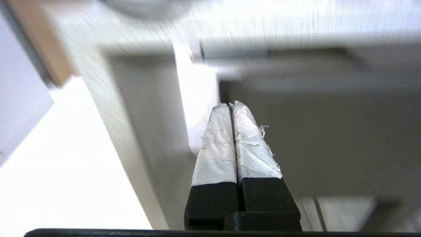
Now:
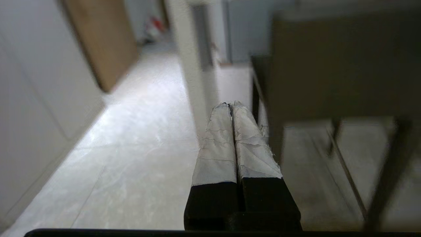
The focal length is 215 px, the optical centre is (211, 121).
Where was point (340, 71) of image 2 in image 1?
[323, 158]
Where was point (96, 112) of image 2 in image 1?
[39, 113]
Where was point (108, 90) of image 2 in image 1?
[60, 83]
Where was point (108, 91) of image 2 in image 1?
[60, 84]
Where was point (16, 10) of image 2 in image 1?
out of view
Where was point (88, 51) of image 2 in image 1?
[30, 37]
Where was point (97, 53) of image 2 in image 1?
[44, 41]
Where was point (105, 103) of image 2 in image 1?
[53, 100]
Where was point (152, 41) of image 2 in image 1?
hidden
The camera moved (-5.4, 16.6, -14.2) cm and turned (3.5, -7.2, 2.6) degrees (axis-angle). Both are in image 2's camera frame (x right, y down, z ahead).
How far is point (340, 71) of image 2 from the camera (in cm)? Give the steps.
Match in image 1: (323, 158)
Lens distortion: small
Without the rotation = (323, 158) rotated by (-3.5, 7.2, -2.6) degrees = (364, 169)
Disparity in y = 169 - 71 = 98 px
Pixels from centre = 169 - 121 = 48 px
Depth = (focal length * move down - pixels from centre * move ahead) / disparity = (215 * 16.6 - 48 * (-14.2)) / 98 = (3569 - (-681.6)) / 98 = 4250.6 / 98 = 43.4 cm
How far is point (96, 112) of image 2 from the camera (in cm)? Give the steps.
Match in image 1: (39, 113)
Lens distortion: small
Without the rotation = (39, 113) rotated by (-3.5, 7.2, -2.6) degrees = (79, 133)
Disparity in y = 133 - 112 = 21 px
Pixels from centre = 133 - 121 = 12 px
Depth = (focal length * move down - pixels from centre * move ahead) / disparity = (215 * 16.6 - 12 * (-14.2)) / 21 = (3569 - (-170.4)) / 21 = 3739.4 / 21 = 178.1 cm
